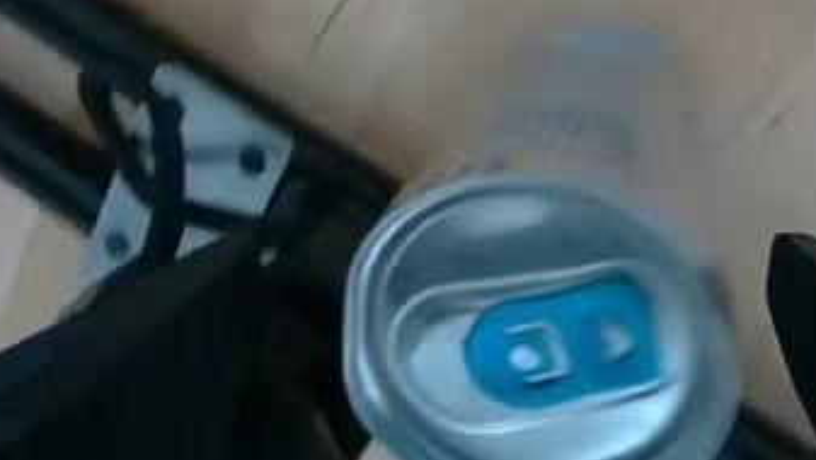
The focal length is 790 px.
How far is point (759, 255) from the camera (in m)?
0.225
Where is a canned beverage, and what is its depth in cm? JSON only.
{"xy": [541, 359], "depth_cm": 10.3}
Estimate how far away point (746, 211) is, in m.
0.223
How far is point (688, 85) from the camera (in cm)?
21.7
